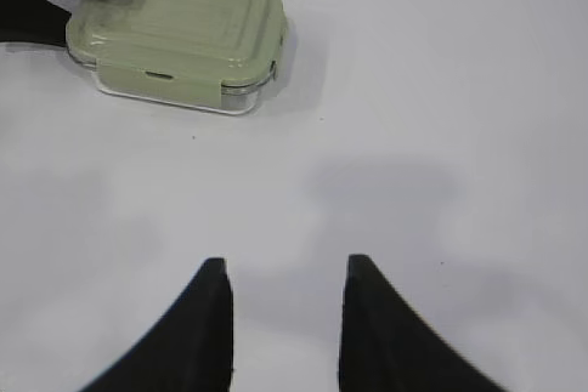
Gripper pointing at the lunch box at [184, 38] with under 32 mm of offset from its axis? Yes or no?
No
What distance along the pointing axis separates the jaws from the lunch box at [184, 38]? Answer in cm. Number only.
32.1
